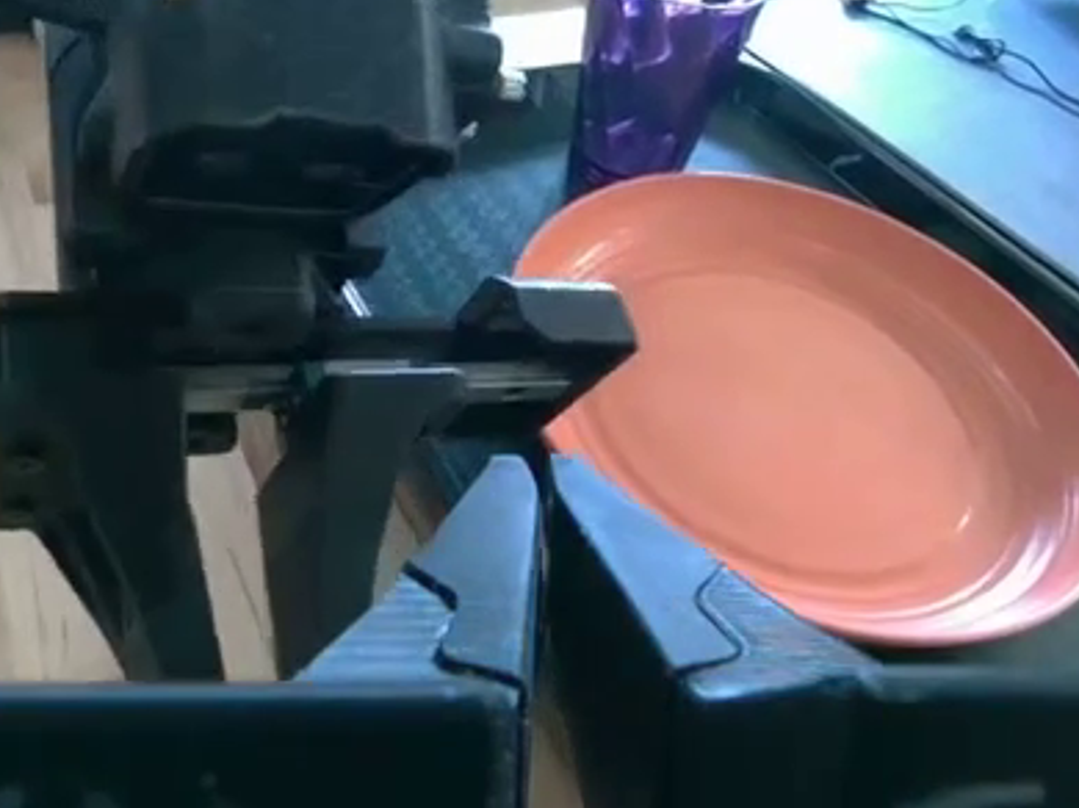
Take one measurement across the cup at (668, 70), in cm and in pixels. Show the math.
Actual span: about 7.8 cm
Endpoints: (584, 60), (732, 78)
Span in pixels = sqrt((732 - 584)^2 + (78 - 60)^2) = 149 px
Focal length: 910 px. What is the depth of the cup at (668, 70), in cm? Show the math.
Distance from the camera = focal length * actual span / span in pixels = 910 * 7.8 / 149 = 47.6 cm
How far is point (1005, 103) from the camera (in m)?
2.68
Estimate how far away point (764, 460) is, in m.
0.37
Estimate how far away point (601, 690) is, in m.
0.08
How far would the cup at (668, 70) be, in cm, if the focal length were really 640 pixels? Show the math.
Distance from the camera = focal length * actual span / span in pixels = 640 * 7.8 / 149 = 33.5 cm
